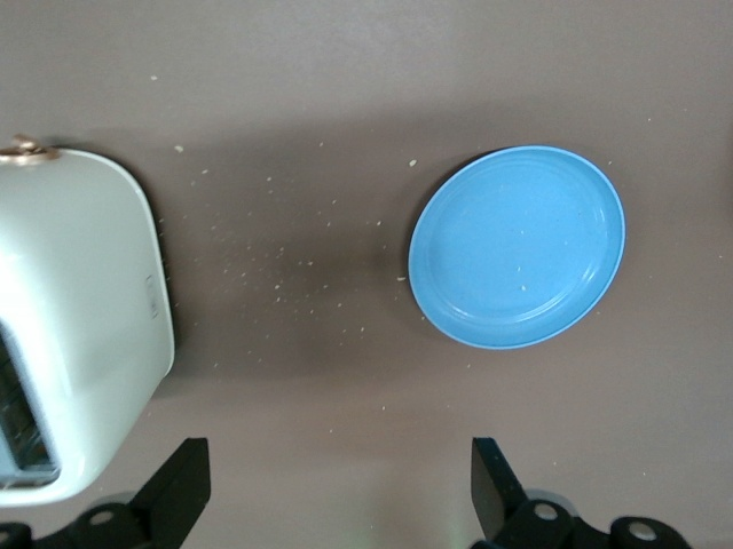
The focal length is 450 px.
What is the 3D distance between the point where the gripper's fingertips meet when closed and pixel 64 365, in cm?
21.0

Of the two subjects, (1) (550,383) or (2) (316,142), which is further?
(1) (550,383)

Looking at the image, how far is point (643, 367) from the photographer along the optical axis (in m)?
0.50

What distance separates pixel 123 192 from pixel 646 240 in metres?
0.48

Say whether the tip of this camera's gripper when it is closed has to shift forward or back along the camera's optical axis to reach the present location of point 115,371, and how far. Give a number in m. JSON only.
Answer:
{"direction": "forward", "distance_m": 0.159}

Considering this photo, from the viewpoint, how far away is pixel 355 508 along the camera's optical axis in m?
0.57

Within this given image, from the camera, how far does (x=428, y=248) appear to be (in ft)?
1.34

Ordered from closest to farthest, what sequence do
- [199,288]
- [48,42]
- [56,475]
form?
[56,475] < [48,42] < [199,288]

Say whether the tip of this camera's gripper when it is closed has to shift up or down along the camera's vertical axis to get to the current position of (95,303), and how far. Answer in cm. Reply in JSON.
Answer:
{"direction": "up", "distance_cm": 4.6}

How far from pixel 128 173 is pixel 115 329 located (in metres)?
0.14

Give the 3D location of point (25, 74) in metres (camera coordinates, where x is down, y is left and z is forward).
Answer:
(-0.158, 0.266, 0.341)

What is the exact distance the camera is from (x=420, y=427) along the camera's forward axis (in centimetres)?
51.9

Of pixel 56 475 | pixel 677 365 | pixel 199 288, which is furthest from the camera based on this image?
pixel 677 365

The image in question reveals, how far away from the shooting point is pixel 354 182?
39.1 centimetres

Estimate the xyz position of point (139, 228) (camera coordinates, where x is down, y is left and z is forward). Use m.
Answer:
(-0.043, 0.195, 0.371)

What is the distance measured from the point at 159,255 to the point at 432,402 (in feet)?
1.06

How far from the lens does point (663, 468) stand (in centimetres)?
57.2

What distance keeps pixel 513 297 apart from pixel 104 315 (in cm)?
35.6

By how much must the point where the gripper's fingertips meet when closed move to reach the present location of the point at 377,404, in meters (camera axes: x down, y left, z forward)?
(0.079, -0.018, 0.336)

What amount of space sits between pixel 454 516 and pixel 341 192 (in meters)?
0.46

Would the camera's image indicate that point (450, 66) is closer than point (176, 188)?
Yes

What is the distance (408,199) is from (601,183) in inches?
6.62

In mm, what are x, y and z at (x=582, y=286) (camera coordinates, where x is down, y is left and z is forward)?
(7, -208, 433)

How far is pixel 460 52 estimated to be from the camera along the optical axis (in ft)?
1.15

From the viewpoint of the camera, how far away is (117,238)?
1.104ft

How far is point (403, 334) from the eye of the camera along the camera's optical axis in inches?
18.18

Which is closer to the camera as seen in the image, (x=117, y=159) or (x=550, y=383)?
(x=117, y=159)
